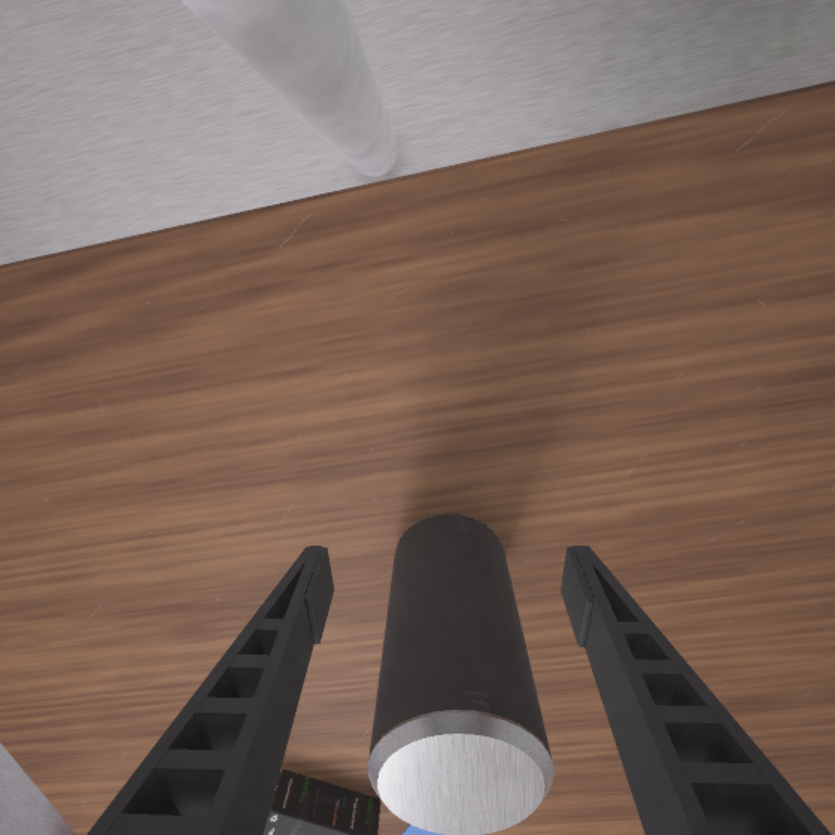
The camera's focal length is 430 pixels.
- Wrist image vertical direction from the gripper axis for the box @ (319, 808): Down.
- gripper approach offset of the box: 0.071 metres.
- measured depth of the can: 0.151 metres.
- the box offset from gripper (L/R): Left 0.087 metres.
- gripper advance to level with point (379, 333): 0.116 metres.
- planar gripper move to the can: Right 0.005 metres and down 0.055 metres.
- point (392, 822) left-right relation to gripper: Left.
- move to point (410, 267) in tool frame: Left 0.016 metres, up 0.069 metres and forward 0.119 metres.
